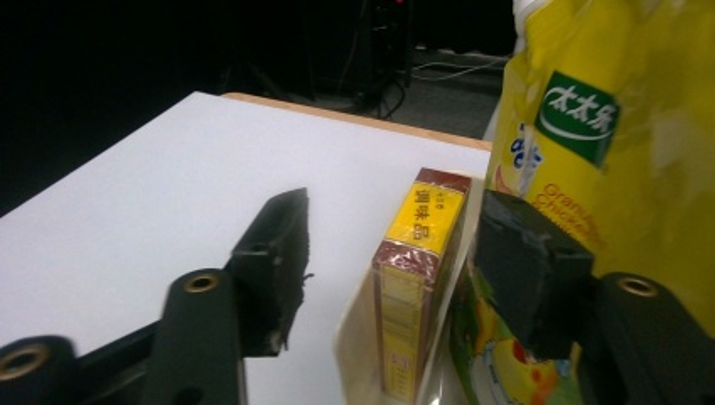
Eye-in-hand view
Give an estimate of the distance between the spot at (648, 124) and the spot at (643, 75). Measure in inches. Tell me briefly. Approximately 0.5 inches.
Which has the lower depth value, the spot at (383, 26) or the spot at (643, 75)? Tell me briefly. the spot at (643, 75)
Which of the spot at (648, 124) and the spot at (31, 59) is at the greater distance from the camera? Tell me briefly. Farther: the spot at (31, 59)
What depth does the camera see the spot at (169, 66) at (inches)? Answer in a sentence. I'd say 47.8 inches.
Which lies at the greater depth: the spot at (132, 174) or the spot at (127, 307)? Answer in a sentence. I'd go with the spot at (132, 174).
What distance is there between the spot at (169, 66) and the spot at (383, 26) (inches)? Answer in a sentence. That's roughly 35.3 inches.
